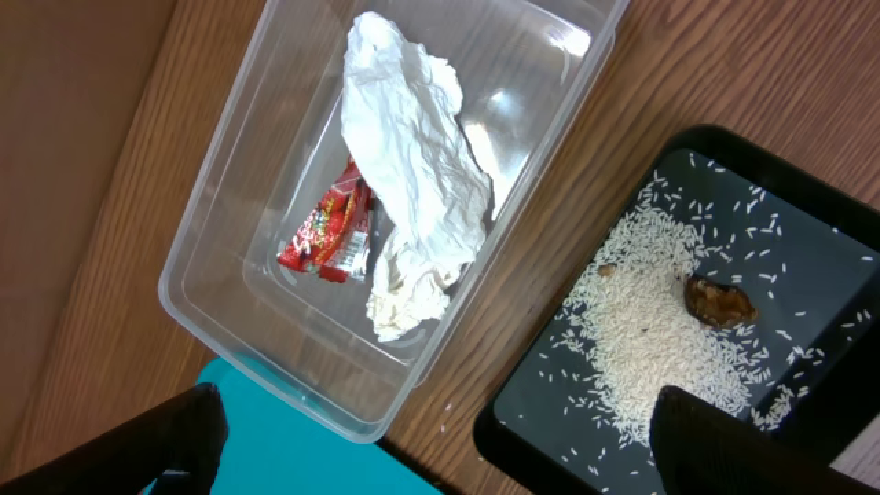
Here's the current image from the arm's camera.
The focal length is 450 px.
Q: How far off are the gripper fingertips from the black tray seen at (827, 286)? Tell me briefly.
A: 32.2 cm.
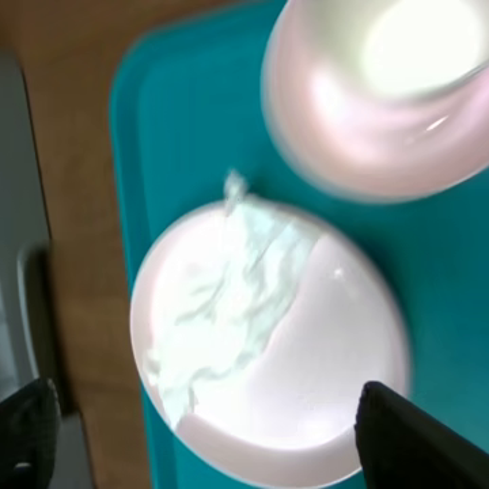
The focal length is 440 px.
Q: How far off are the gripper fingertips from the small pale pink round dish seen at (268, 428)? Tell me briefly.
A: 23.7 cm.
